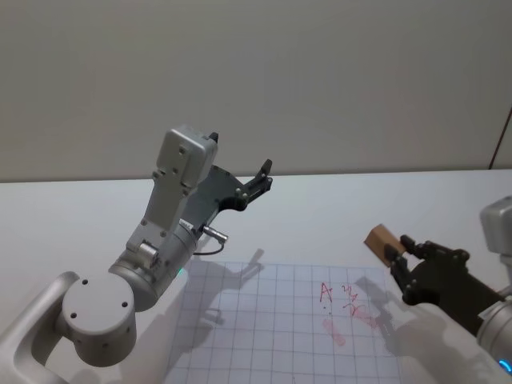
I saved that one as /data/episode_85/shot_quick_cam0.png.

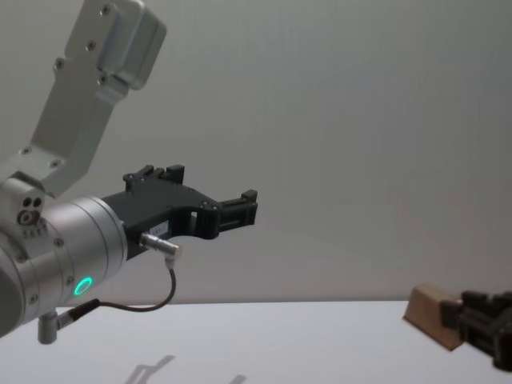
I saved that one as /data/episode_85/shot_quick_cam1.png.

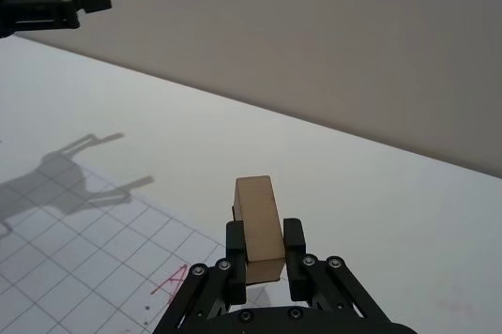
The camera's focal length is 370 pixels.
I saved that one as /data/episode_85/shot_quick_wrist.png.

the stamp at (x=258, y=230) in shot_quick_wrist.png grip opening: 17 mm.
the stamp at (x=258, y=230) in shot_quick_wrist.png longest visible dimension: 49 mm.
